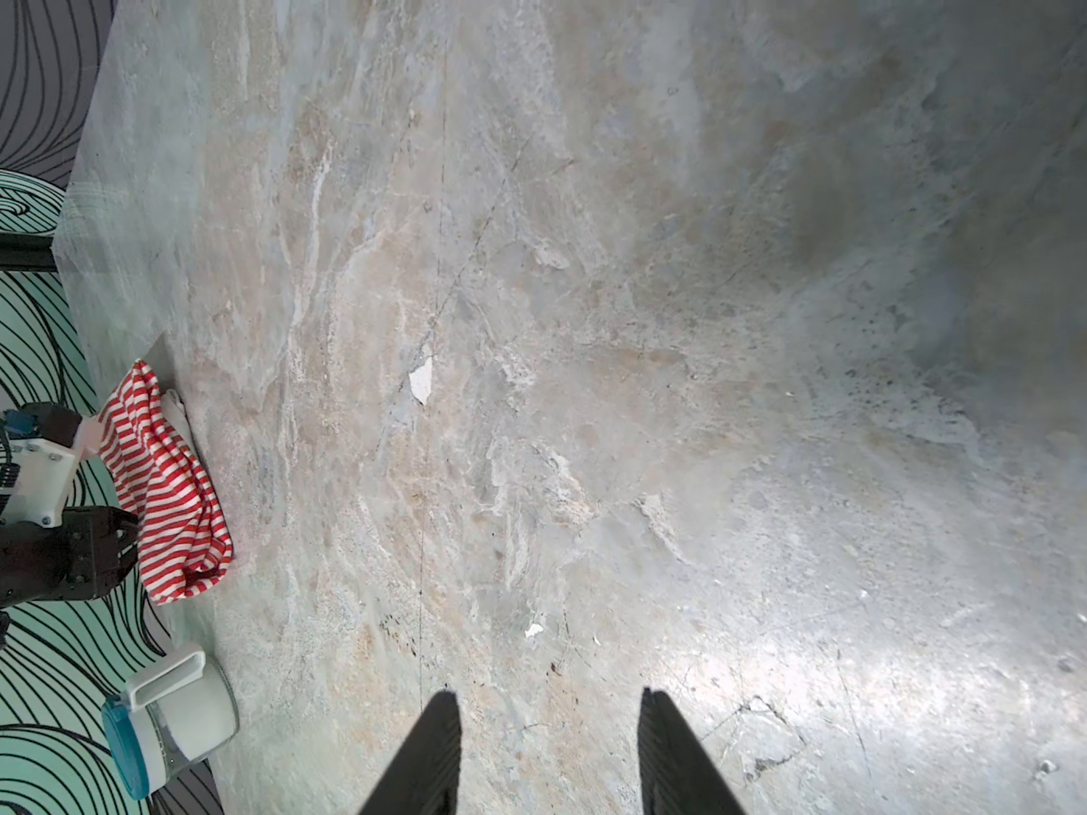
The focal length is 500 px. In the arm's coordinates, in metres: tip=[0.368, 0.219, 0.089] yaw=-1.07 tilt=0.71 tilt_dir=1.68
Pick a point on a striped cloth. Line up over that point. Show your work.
Striped cloth: at (166, 492)
Going straight down, the gripper lands at: (701, 558)
Error right in the image ≈ -0.425 m
Error up in the image ≈ -0.057 m, ignoring height (the point only appears above the landing spot because of the viewpoint)
Image right, in the arm's axes = (cos(yaw), sin(yaw)) = (cos(-1.07), sin(-1.07)) = (0.480, -0.877)
Image up, in the arm's axes = (-sin(yaw), cos(yaw)) = (0.877, 0.480)
Move = error right × image right + error up × image up = -0.425 × (0.480, -0.877) + (-0.057) × (0.877, 0.480) = (-0.254, 0.345) m
New position = tip + move = (0.368, 0.219) + (-0.254, 0.345) = (0.114, 0.564) m
Length of the move = √((-0.254)² + 0.345²) = 0.428 m
Lined up before moving (within 0.02 m)? 0.428 ≥ 0.02, so no
